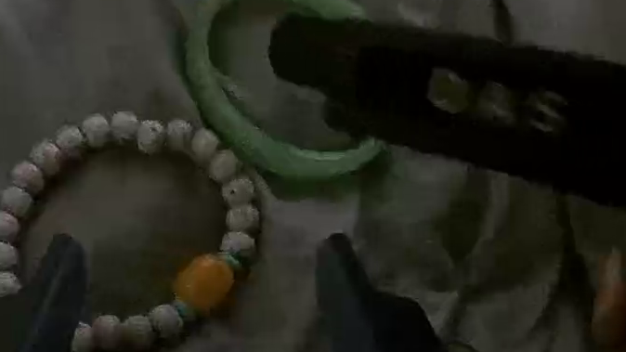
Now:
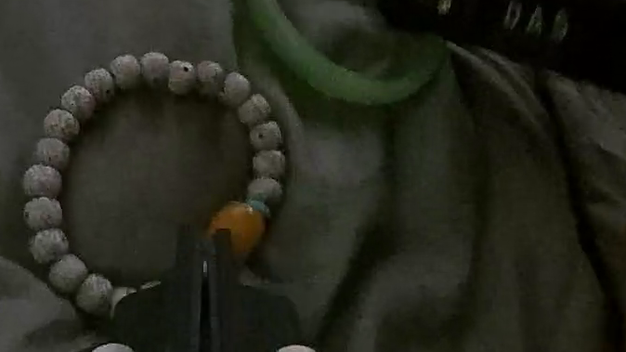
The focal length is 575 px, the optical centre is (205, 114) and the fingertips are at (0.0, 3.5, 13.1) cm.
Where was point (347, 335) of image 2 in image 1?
out of view
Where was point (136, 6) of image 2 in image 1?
[105, 67]
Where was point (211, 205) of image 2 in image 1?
[183, 259]
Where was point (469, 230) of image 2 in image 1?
[450, 287]
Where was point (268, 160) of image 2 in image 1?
[240, 214]
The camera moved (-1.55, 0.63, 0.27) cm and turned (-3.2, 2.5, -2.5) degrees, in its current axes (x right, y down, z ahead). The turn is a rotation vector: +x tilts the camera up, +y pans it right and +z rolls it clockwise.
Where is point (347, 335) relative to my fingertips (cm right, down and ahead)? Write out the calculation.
Match in image 1: out of view, so can't triangulate
Depth ≈ 12.7 cm
Right of the camera ≈ 3.4 cm
Down from the camera ≈ 5.3 cm
Offset = (right, down, depth) - fingertips = (3.4, 5.3, 12.7) - (0.0, 3.5, 13.1) = (3.4, 1.8, -0.4) cm
Between the fingers? maybe
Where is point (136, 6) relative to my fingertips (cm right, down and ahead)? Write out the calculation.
Match in image 1: (105, 67)
Lens distortion: small
Corrected for the turn = (105, 67) rotated by (3.2, -2.5, 2.5) degrees = (81, 29)
Shift in x = 81 - 136 = -55 px
Pixels from centre = 81 - 205 = -124 px
Depth = (focal length × move right - pixels from centre × move ahead) / shift = (575 × (-1.55) - (-124) × 0.27) / (-55) = (-891.25 - (-33.48)) / (-55) = -857.77 / (-55) = 15.6 cm
Right of the camera = (x - centre x) × depth / focal length = (136 - 205) × 15.6 / 575 = -1.9 cm
Down from the camera = (y - centre y) × depth / focal length = (6 - 114) × 15.6 / 575 = -2.9 cm
Offset = (right, down, depth) - fingertips = (-1.9, -2.9, 15.6) - (0.0, 3.5, 13.1) = (-1.9, -6.4, 2.5) cm
Between the fingers? no
